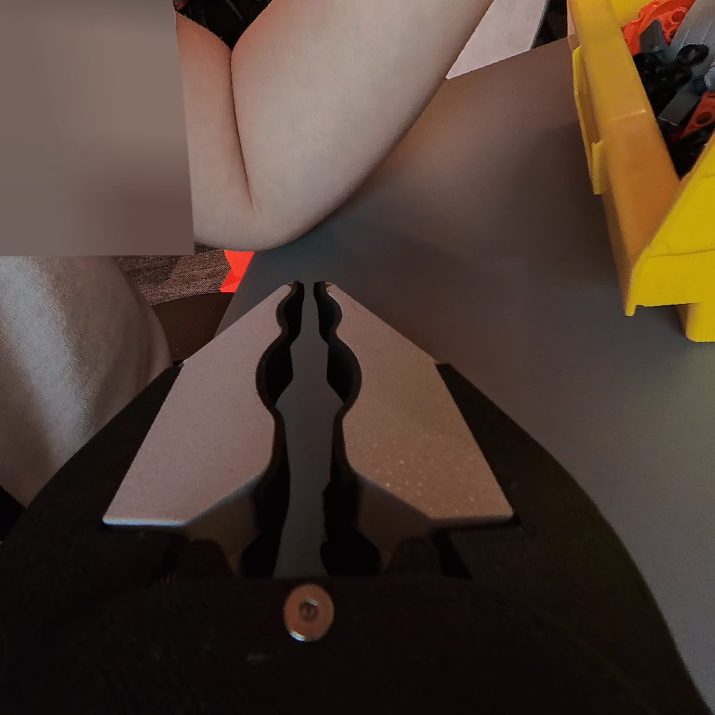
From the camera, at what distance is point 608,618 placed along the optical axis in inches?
2.36

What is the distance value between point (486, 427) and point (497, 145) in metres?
0.229

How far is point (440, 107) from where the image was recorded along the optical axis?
0.304m

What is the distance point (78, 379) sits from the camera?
0.616 ft

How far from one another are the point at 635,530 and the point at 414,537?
96 mm

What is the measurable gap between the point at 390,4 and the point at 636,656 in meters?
0.213

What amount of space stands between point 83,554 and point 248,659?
0.029 meters

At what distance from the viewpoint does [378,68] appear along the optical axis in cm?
18.1

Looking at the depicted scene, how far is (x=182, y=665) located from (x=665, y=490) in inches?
5.39

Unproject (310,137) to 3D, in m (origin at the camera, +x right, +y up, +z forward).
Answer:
(-0.024, 0.113, 0.202)

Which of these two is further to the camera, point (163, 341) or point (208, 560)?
point (163, 341)

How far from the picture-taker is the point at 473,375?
0.577ft

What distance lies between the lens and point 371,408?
86 mm

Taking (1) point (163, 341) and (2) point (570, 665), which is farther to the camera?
(1) point (163, 341)

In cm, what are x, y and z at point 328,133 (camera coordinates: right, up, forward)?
(-1.5, 11.4, 20.1)

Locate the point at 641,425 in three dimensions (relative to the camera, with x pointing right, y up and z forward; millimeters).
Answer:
(89, -20, 145)

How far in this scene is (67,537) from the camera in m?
0.061

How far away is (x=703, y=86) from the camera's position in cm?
17.0

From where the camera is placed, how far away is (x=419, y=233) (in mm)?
235

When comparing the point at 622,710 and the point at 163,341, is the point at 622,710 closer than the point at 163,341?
Yes

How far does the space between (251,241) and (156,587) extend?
228 millimetres
